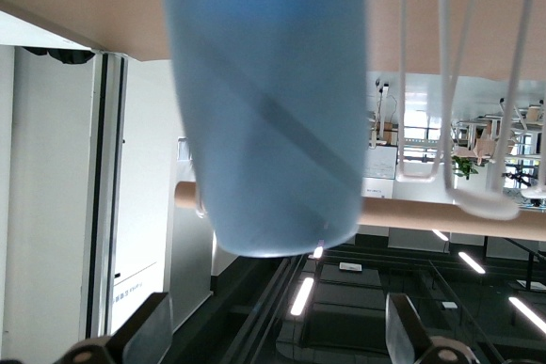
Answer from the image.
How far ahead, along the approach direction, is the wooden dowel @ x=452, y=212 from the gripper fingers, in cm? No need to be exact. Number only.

1

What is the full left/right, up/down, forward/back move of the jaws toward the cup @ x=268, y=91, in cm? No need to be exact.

left 0; up 9; back 4

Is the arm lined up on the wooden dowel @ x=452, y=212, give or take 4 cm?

no

